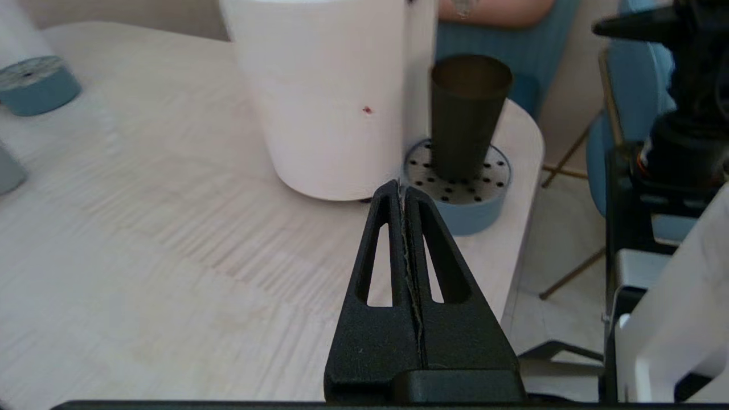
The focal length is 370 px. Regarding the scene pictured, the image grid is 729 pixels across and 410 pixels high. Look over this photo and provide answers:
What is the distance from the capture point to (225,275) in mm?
398

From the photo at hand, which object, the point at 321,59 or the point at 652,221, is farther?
the point at 652,221

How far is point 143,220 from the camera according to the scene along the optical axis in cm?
46.2

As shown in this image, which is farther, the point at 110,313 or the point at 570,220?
the point at 570,220

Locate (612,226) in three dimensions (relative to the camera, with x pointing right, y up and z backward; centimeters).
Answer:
(32.1, -2.1, -47.8)

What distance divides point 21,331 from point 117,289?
0.295 feet

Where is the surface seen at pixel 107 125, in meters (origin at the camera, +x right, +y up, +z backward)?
(-0.429, 0.141, -0.613)

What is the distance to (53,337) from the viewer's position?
36.2cm

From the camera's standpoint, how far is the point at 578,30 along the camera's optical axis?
1123 millimetres

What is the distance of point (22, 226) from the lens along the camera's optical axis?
46.9 cm

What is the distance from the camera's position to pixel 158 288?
0.391 metres

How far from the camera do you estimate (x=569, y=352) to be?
33.76 inches

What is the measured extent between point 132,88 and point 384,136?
1.888 ft

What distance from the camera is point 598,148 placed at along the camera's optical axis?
3.526 feet

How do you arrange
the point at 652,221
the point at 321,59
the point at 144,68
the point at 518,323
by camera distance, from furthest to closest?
the point at 518,323, the point at 144,68, the point at 652,221, the point at 321,59

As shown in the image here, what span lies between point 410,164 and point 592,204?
4.258ft

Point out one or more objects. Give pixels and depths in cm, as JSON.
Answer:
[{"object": "black cup", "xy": [467, 114], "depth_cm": 33.0}]

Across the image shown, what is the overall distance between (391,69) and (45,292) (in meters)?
0.434
